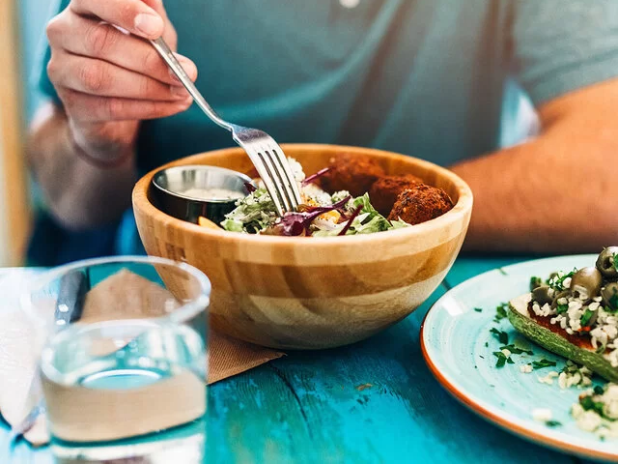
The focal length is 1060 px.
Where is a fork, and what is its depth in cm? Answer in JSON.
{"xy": [246, 140], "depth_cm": 70.0}
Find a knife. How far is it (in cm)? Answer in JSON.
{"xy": [62, 319], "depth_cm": 60.3}
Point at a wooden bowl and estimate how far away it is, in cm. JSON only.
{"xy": [312, 266], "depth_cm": 56.2}
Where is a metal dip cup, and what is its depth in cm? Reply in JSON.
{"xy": [194, 190], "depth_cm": 70.8}
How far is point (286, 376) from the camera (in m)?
0.610
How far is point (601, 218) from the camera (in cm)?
85.2
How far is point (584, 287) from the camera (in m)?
0.608
